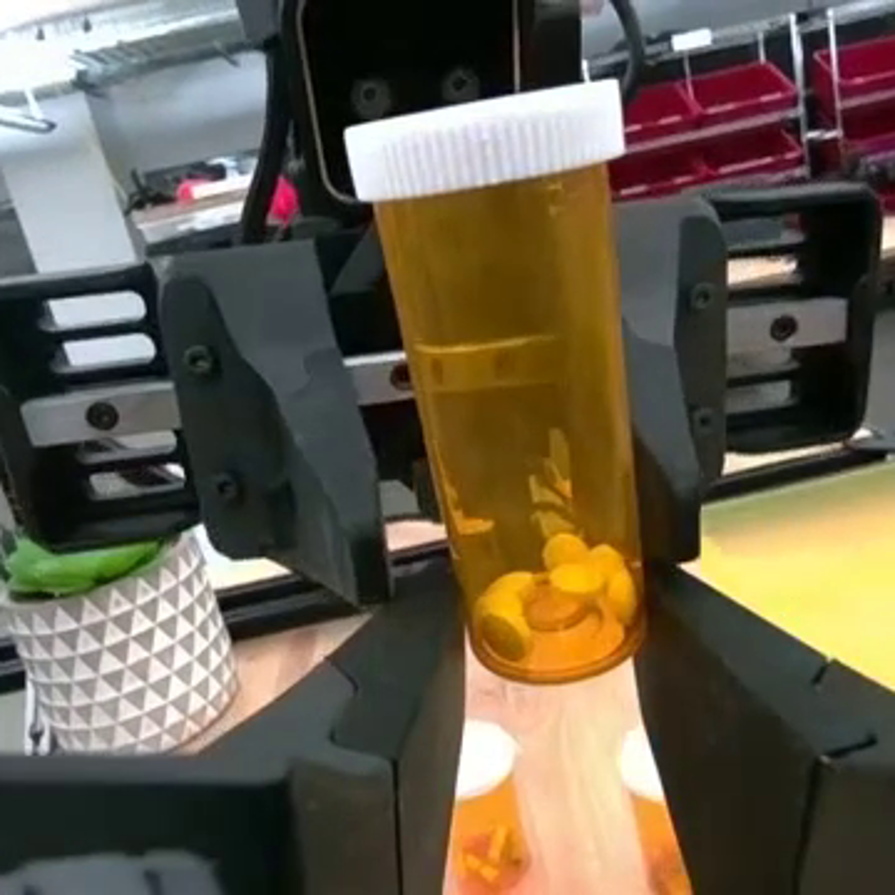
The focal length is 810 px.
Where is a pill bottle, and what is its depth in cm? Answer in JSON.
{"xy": [476, 172], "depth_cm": 7.4}
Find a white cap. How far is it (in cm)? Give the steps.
Location: (525, 135)
Edge pixels: (352, 167), (619, 119)
Size in the image = sqrt((619 - 352)^2 + (167 - 119)^2) = 271 px
True size: about 2.6 cm
Distance from the camera = focal length * true size / size in the image = 810 * 2.6 / 271 = 7.8 cm
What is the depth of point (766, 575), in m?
0.57
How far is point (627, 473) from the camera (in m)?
0.09
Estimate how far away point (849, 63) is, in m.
3.90
